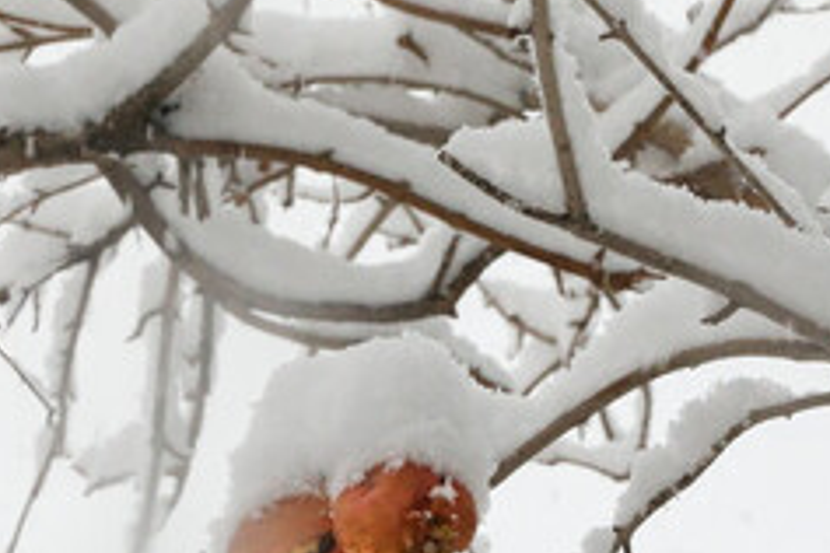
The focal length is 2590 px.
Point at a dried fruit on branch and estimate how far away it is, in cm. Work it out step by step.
Location: (404, 523)
Opposite edges: (334, 530), (478, 516)
Apparent size = sqrt((478 - 334)**2 + (530 - 516)**2) = 145 px
Physical size ~ 5.7 cm
Depth = focal length * physical size / apparent size = 2590 * 5.7 / 145 = 101.8 cm
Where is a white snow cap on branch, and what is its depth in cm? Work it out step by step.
Location: (365, 421)
Opposite edges: (232, 456), (502, 397)
Apparent size = sqrt((502 - 232)**2 + (456 - 397)**2) = 276 px
Physical size ~ 11.3 cm
Depth = focal length * physical size / apparent size = 2590 * 11.3 / 276 = 106.0 cm
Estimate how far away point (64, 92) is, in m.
1.116
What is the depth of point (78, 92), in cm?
111.5
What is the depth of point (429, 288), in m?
1.288
